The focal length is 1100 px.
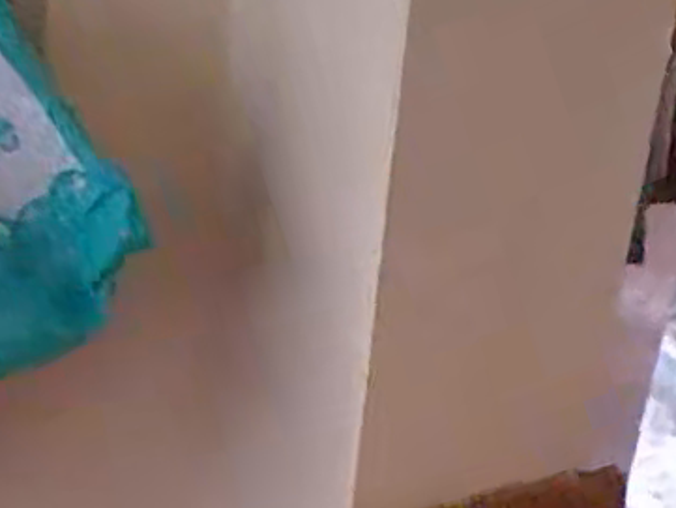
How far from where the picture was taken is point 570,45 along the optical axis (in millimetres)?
1245

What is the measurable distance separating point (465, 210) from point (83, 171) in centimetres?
63.8

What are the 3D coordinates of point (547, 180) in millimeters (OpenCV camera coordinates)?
(292, -101, 1508)

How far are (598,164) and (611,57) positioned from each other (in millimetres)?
244

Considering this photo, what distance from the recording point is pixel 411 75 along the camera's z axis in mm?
1302

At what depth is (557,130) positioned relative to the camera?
140.9 centimetres

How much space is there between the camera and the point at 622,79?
4.294 ft

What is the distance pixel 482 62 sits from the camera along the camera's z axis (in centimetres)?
127.6

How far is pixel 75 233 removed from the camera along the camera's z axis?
114.0 centimetres

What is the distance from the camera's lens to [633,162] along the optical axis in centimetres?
147.4

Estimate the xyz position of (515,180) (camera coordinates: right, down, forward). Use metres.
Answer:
(0.246, -0.101, 1.503)

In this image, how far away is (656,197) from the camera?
1.930 meters

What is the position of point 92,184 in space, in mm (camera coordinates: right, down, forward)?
(-240, -68, 1126)

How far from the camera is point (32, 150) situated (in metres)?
1.097
